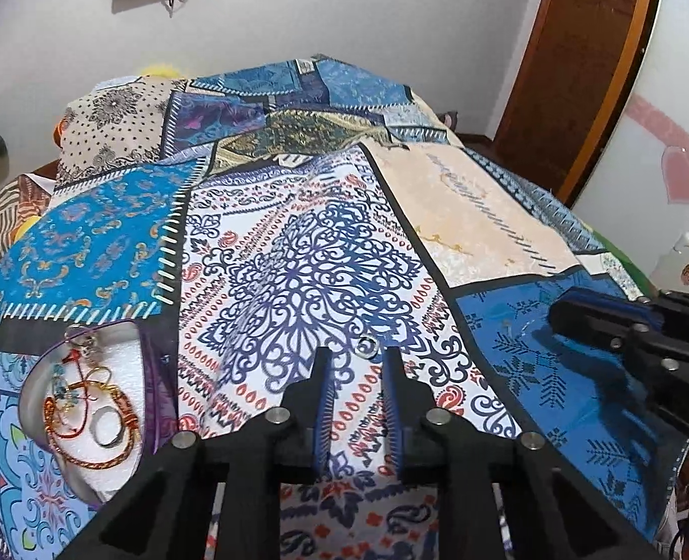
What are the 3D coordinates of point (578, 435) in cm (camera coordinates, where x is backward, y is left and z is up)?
(-8.7, -9.4, -6.4)

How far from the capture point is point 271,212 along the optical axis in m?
0.240

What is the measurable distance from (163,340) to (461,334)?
6.73 inches

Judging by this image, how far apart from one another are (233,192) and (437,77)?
69.42 inches

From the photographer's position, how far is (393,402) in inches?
3.52

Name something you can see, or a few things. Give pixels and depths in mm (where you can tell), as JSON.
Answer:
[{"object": "orange-red braided cord bracelet", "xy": [102, 450]}, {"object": "bedspread", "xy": [307, 236], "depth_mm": 178}, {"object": "small silver ring", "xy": [366, 346]}, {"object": "wooden door", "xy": [585, 55]}, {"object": "plain band ring", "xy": [108, 426]}, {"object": "open box", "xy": [36, 383]}]

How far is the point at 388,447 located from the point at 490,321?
0.085 m

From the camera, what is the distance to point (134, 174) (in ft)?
0.986

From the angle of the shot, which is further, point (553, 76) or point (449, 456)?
point (553, 76)

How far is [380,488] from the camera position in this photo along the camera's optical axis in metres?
0.090

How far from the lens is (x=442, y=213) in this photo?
0.728 feet

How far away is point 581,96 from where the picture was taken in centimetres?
106.4

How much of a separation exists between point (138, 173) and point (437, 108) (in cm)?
184.8

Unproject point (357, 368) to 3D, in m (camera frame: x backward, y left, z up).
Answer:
(-0.127, -0.005, -0.037)

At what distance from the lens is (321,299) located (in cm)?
14.6

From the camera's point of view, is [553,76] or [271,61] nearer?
[271,61]

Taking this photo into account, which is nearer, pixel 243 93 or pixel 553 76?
pixel 243 93

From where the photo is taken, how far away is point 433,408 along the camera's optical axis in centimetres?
8.2
